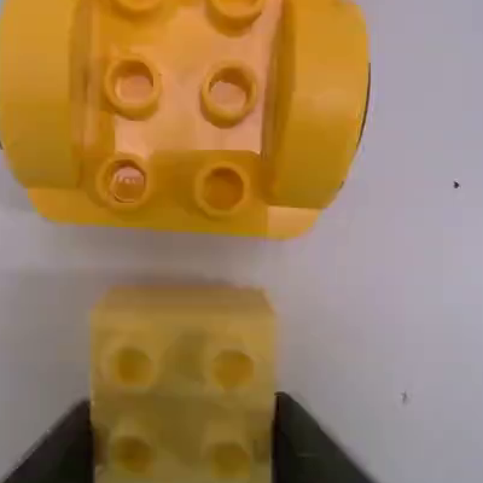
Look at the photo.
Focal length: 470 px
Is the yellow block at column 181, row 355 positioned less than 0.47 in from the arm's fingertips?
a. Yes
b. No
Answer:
b.
